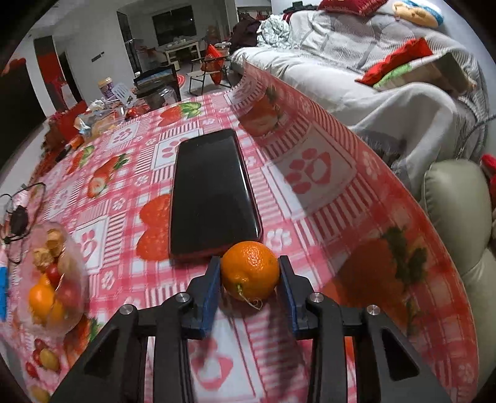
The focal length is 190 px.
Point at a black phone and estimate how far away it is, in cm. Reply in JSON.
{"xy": [214, 211], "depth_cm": 15.3}
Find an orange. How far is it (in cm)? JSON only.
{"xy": [248, 266], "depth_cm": 10.1}
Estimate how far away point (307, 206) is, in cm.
15.1
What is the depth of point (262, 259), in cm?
10.4
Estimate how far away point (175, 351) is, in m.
0.047
